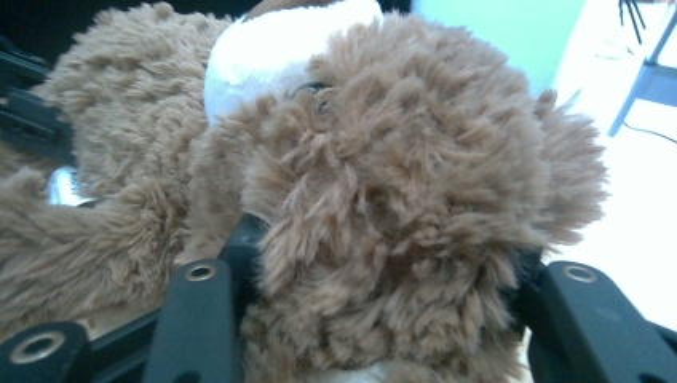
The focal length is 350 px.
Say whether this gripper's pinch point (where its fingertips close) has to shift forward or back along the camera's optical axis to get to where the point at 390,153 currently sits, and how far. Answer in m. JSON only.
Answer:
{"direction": "back", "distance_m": 0.040}

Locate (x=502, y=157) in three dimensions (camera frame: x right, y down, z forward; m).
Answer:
(0.033, -0.007, 0.070)

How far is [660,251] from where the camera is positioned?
231 millimetres

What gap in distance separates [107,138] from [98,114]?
0.039ft

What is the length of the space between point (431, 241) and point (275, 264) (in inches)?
1.25

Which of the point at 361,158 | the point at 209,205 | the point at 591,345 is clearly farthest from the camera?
the point at 209,205

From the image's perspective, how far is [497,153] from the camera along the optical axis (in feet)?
0.231

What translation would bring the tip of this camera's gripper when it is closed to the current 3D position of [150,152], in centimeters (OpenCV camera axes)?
(-7.9, -2.1, 1.8)

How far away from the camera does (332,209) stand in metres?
0.071

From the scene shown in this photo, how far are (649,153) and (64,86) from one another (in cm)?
45.9

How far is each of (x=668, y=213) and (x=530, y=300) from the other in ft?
0.942

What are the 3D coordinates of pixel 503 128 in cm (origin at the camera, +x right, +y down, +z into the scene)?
(3.5, -1.3, 7.2)

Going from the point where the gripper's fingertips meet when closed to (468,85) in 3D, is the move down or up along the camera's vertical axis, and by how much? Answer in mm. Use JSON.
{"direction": "up", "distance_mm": 30}

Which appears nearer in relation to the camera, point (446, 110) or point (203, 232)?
point (446, 110)

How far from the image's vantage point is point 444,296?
0.221 feet

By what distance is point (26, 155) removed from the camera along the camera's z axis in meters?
0.143

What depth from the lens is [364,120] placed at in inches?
2.96

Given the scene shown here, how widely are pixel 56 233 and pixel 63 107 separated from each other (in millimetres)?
58

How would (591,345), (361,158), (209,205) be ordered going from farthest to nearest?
(209,205) > (361,158) > (591,345)

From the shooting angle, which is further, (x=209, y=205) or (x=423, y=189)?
(x=209, y=205)

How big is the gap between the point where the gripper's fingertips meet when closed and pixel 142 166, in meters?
0.086

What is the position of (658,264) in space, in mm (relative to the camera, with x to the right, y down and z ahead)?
(206, 47, 222)

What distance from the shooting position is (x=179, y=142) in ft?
0.428

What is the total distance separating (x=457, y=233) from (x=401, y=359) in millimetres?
28

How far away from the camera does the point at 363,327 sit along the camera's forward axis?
0.068 metres

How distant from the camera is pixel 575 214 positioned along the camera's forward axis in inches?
3.15

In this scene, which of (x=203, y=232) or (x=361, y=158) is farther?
(x=203, y=232)
